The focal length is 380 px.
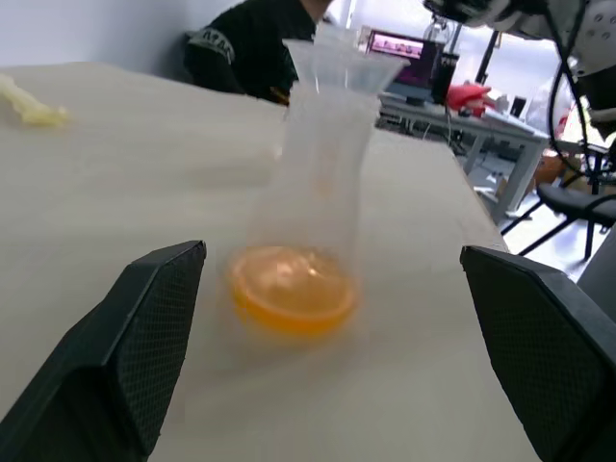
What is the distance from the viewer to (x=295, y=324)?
0.679 feet

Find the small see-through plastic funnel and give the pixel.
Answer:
(336, 67)

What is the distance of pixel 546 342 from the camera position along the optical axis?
0.219 feet

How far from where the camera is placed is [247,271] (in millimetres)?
244

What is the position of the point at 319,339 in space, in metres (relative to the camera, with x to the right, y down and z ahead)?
(0.006, 0.059, 0.209)

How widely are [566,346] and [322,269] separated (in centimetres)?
20.3

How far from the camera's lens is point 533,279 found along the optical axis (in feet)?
0.235

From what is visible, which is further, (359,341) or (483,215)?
(483,215)

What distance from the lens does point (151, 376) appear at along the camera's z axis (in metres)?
0.067

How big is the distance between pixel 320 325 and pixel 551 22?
332mm

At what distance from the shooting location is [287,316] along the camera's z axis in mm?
206

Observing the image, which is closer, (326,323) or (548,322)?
(548,322)

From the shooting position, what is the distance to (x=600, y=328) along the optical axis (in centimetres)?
6.1

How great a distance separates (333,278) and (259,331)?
73 millimetres

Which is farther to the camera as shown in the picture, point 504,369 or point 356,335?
point 356,335

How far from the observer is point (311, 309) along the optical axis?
22.1 cm

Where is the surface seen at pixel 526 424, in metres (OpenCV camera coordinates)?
(0.043, 0.038, 0.073)
